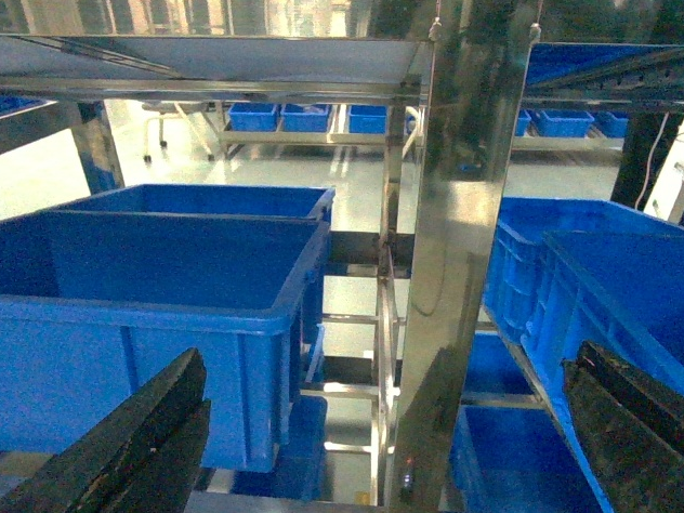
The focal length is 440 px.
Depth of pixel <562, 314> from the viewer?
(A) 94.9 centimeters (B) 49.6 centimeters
(B)
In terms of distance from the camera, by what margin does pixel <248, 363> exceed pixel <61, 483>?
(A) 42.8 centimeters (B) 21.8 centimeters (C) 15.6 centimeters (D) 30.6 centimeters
(D)
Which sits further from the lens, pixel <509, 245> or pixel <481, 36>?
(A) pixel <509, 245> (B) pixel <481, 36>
(A)
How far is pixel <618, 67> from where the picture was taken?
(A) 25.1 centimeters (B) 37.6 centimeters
(B)
